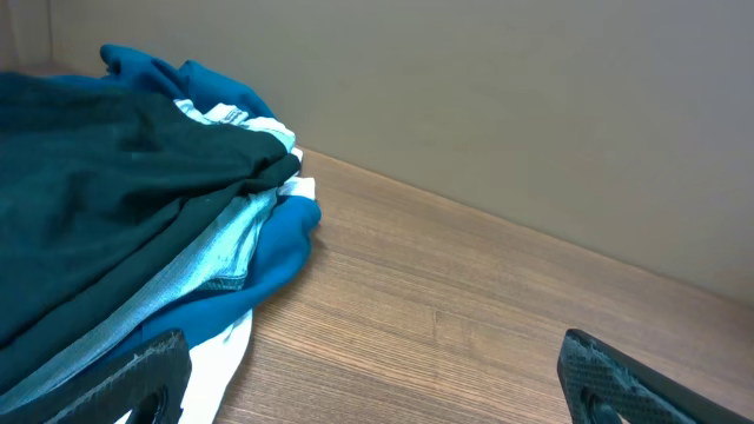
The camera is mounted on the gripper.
Input: How far does the black cloth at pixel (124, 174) sit to either side of the jaws in cm?
Output: left: 20.1
